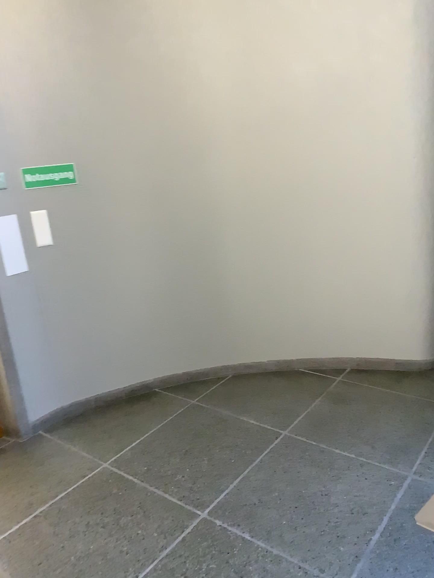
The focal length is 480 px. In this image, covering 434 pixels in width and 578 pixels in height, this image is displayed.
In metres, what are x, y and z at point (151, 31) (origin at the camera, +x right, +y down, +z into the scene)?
(-0.38, -1.46, 2.81)

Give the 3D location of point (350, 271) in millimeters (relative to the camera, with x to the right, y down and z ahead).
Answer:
(893, -78, 3201)

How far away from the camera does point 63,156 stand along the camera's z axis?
280 centimetres

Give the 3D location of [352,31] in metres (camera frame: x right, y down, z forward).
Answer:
(0.80, -1.47, 2.81)

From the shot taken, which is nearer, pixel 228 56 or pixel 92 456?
pixel 92 456

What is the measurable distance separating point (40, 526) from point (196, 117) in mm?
2355

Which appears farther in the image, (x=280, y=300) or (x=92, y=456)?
(x=280, y=300)

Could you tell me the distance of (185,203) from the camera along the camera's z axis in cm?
310

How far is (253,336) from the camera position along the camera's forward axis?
339cm

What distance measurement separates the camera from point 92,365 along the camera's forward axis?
315 cm

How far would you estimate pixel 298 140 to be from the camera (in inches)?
119

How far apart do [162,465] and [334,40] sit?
2.58 m

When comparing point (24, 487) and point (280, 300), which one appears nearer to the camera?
point (24, 487)

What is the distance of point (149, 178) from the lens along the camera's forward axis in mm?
3008

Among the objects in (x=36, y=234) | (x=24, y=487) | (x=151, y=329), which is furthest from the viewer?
(x=151, y=329)

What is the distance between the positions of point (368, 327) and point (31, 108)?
2496mm

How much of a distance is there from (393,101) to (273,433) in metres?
2.05

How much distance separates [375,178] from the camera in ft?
9.84

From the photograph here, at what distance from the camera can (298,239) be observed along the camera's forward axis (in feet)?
10.5

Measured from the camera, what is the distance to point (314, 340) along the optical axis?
3383mm

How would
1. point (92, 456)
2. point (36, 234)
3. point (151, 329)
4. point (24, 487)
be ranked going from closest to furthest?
point (24, 487)
point (92, 456)
point (36, 234)
point (151, 329)

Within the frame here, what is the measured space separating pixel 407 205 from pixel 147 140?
5.44ft

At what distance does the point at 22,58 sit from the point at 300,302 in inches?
87.7
